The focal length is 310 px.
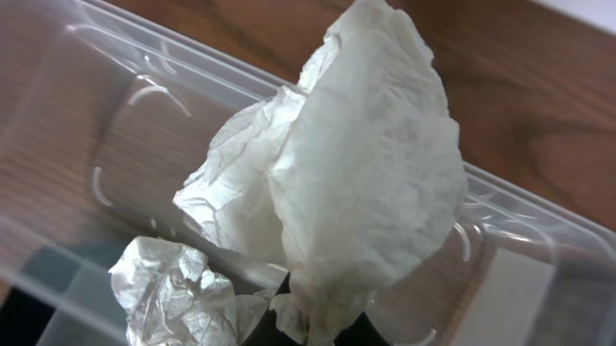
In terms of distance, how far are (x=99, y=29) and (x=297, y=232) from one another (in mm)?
286

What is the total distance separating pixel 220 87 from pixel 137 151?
83 millimetres

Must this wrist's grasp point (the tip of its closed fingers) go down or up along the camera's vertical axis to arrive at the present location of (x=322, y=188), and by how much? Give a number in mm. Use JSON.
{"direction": "up", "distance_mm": 31}

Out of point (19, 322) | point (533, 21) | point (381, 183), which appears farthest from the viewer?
point (533, 21)

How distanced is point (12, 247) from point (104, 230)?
0.076 m

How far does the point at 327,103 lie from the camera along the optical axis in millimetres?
65

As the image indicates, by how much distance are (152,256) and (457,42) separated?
25.9 centimetres

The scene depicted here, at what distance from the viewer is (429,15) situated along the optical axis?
0.244 meters

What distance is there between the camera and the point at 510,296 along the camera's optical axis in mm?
223

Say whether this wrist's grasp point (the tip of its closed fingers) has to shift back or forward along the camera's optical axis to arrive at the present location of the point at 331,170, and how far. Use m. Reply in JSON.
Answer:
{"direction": "back", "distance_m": 0.033}

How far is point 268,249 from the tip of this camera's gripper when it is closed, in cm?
2.2

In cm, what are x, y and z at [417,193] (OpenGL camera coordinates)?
(2.1, -0.4, -6.1)

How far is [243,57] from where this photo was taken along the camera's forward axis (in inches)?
9.69

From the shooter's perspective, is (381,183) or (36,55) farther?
(36,55)

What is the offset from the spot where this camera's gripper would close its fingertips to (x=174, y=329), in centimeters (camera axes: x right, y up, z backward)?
(-6.2, -3.9, -4.9)

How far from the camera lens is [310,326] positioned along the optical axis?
0.216 feet

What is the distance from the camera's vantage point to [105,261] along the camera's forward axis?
0.237 m

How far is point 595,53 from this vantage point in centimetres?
23.6

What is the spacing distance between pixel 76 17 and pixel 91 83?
0.190 ft

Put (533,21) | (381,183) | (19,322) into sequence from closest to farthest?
(381,183), (19,322), (533,21)

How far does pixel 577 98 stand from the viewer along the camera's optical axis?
23.4 centimetres

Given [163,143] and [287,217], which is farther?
[163,143]

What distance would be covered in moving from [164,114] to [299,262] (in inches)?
8.83

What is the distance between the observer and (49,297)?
23.9 centimetres

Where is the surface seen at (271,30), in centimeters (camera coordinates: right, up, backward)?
(-3.0, 11.4, -24.7)

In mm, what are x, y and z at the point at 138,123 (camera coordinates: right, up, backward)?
(-136, 40, -246)

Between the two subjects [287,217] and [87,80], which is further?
[87,80]
